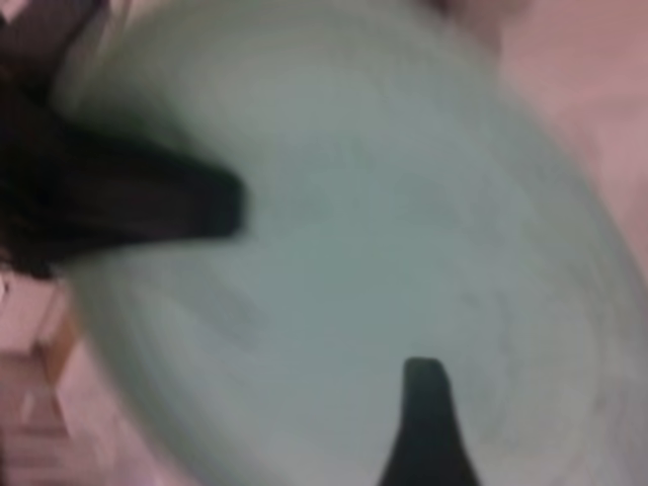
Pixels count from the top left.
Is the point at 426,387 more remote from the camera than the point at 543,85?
No.
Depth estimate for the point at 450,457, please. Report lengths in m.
0.089
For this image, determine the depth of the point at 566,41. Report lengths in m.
0.316
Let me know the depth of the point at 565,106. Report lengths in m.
0.310
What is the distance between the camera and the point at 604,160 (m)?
0.291
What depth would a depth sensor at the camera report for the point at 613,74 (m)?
0.293
